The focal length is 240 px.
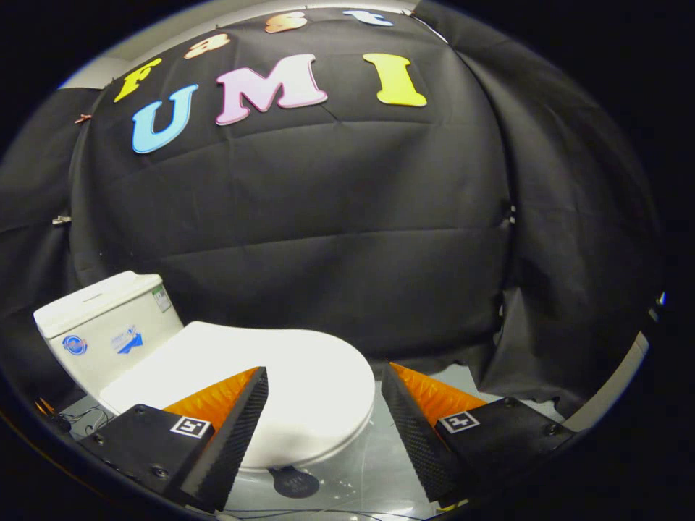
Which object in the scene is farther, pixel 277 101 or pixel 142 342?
pixel 277 101

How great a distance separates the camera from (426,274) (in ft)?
2.34

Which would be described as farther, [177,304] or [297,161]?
[177,304]

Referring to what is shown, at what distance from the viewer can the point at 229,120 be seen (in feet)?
1.79

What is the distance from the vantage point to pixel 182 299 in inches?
26.62

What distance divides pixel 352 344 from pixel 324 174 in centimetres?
62.1

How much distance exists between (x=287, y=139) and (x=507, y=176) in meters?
0.73

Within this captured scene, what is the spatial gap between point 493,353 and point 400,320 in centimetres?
42.5

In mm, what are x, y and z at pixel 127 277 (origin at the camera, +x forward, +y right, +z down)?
(423, -576, 44)

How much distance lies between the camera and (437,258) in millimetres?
702

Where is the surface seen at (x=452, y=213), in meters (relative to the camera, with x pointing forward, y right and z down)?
(0.669, 0.326, -0.168)

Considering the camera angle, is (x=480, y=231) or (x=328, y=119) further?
(x=480, y=231)

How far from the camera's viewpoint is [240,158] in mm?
588

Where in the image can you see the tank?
(104, 329)

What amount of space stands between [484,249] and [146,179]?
119.5 cm

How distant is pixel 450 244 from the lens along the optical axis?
694mm

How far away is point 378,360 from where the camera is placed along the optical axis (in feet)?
2.57

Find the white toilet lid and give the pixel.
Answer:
(304, 386)

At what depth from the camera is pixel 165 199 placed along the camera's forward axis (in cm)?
58.9
